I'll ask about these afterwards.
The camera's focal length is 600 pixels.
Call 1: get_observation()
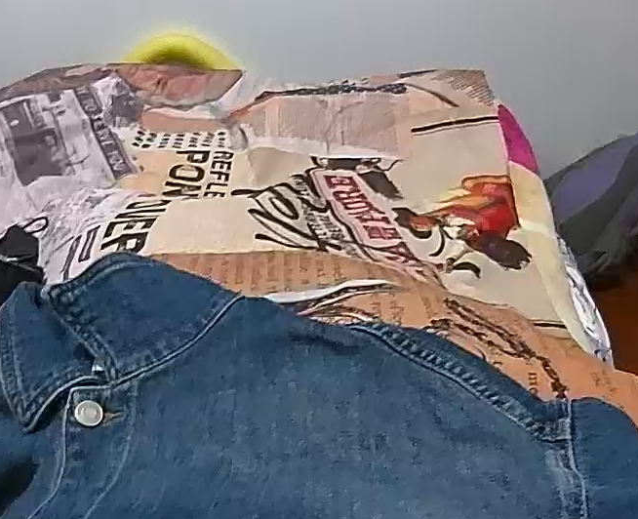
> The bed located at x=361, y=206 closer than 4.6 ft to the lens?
yep
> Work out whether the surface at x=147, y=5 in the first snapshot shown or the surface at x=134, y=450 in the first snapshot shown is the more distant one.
Seen from the camera, of the surface at x=147, y=5 in the first snapshot shown and the surface at x=134, y=450 in the first snapshot shown the further one is the surface at x=147, y=5 in the first snapshot shown.
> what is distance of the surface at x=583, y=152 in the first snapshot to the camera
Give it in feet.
Looking through the camera, the surface at x=583, y=152 in the first snapshot is about 5.2 ft away.
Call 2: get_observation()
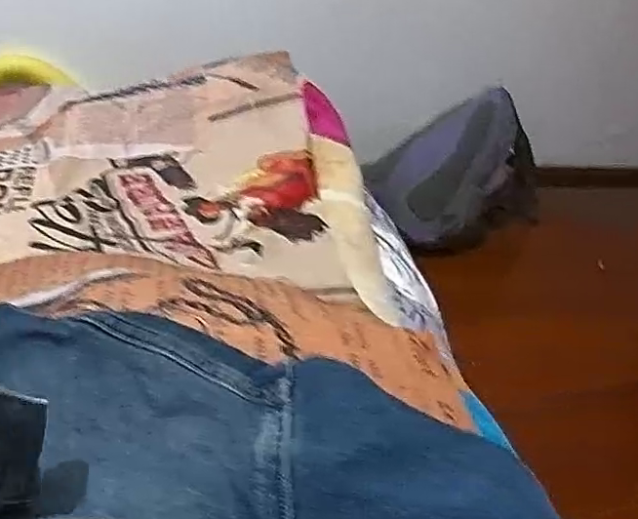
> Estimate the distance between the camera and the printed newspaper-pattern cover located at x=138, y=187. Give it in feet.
The printed newspaper-pattern cover located at x=138, y=187 lies at roughly 2.1 ft from the camera.
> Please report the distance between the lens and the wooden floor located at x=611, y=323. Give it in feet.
The z-distance from the camera to the wooden floor located at x=611, y=323 is 4.2 ft.
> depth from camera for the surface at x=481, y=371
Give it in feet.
From the look of it, the surface at x=481, y=371 is 3.8 ft from the camera.
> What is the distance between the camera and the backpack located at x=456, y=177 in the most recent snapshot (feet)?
From the lens, the backpack located at x=456, y=177 in the most recent snapshot is about 4.7 ft away.
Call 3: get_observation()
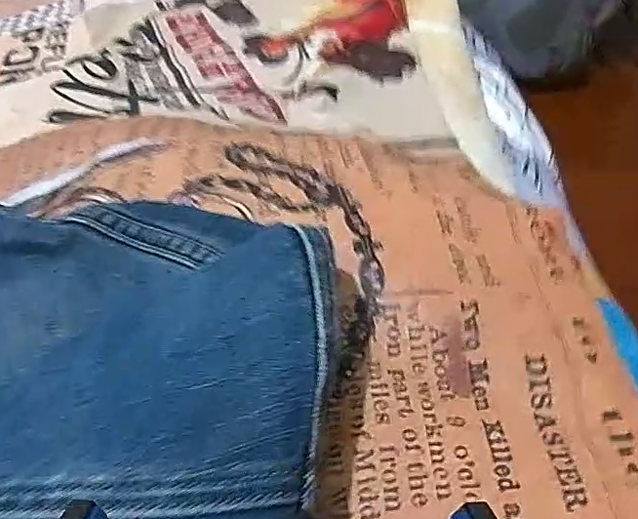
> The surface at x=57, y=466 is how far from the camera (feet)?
The surface at x=57, y=466 lies at roughly 0.5 ft from the camera.
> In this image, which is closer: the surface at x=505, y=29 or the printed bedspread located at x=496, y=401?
Depth-wise, of the surface at x=505, y=29 and the printed bedspread located at x=496, y=401, the nearer is the printed bedspread located at x=496, y=401.
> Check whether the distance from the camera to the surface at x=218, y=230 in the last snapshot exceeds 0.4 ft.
yep
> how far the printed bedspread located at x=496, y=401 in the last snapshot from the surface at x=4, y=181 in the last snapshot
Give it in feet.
The printed bedspread located at x=496, y=401 in the last snapshot and the surface at x=4, y=181 in the last snapshot sit about 0.9 ft from each other.
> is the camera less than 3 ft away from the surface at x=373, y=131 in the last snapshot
yep
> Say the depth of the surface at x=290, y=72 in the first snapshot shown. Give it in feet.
The surface at x=290, y=72 in the first snapshot shown sits 4.9 ft from the camera.
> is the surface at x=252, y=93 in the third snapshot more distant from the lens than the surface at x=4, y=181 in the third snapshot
yep
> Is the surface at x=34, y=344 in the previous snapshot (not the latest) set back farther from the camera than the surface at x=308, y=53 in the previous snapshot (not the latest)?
nope
